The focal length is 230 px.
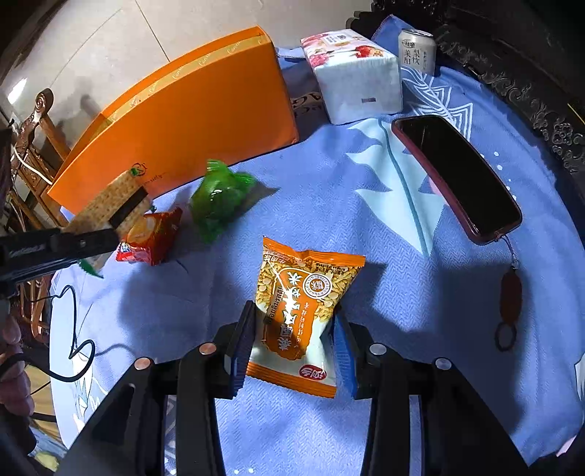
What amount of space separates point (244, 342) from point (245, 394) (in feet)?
0.244

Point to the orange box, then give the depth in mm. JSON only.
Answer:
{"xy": [190, 121], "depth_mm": 166}

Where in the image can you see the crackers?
(113, 198)

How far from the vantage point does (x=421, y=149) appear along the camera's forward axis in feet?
0.580

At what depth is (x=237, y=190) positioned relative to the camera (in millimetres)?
178

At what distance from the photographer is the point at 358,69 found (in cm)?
15.7

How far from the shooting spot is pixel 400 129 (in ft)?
0.633

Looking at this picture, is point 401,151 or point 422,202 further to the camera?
point 401,151

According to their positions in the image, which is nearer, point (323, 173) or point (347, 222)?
point (347, 222)

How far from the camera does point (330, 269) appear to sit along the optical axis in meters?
0.116

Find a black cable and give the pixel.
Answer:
(73, 352)

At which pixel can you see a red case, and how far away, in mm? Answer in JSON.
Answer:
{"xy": [457, 176], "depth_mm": 156}

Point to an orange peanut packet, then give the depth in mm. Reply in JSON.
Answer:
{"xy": [300, 308], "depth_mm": 110}

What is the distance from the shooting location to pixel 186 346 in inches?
6.07

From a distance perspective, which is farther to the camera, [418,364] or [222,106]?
[222,106]

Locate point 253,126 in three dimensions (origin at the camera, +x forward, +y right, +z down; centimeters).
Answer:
(19.0, -3.8, -11.7)

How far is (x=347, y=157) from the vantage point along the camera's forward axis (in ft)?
0.631

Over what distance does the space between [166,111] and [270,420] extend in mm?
256

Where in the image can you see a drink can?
[417, 49]

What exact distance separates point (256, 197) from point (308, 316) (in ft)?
0.423

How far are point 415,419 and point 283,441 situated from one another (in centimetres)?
8.7

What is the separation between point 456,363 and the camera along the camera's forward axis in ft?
0.350

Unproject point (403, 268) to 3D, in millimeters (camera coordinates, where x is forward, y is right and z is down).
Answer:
(141, 75, 13)
